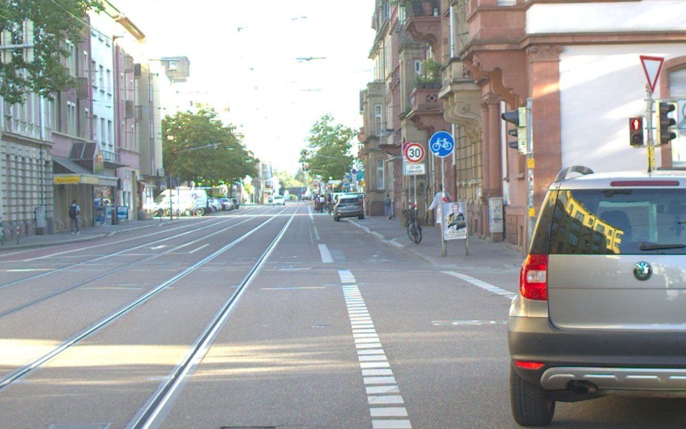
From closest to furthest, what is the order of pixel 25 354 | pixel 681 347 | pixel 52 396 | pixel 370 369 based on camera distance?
pixel 681 347
pixel 52 396
pixel 370 369
pixel 25 354

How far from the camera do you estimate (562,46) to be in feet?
137

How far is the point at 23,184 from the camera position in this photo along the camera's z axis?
78.2m

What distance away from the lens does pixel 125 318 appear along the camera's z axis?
2461 centimetres

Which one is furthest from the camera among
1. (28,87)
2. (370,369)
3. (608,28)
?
(28,87)

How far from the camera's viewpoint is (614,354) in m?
11.4

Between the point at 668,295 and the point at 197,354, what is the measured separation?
8.12 m

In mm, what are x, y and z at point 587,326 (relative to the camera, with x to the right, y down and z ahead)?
(1473, 671, 11487)

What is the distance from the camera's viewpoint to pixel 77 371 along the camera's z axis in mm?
16952

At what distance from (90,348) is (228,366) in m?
2.89

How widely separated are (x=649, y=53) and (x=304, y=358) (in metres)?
25.8

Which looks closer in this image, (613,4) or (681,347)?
(681,347)

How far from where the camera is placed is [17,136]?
77.7 meters

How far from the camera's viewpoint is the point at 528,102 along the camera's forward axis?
46.0 metres

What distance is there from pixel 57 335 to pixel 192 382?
621 centimetres

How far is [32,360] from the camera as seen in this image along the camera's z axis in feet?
60.4

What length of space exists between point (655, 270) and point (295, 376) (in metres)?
5.22

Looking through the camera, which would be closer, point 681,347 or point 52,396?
point 681,347

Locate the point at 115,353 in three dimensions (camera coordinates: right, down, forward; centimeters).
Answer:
(-224, 136, 1885)

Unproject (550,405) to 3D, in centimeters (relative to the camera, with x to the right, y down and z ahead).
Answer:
(129, 118, 1189)

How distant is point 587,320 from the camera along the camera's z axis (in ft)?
37.7

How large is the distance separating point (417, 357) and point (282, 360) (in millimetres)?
1301
